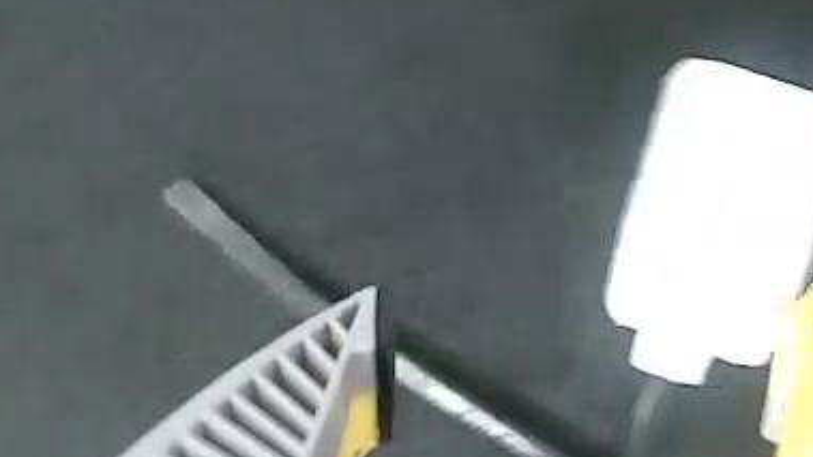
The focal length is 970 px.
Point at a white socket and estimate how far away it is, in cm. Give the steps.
Position in the image: (730, 204)
Opposite edges: (671, 380), (771, 79)
Size in the image = √((771 − 671)² + (380 − 79)²) = 317 px
True size ≈ 5.9 cm
Distance from the camera = focal length × true size ÷ size in the image = 970 × 5.9 ÷ 317 = 18.1 cm
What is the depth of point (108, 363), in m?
0.203
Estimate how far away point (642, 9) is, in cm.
19.0
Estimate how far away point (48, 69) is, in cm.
20.5
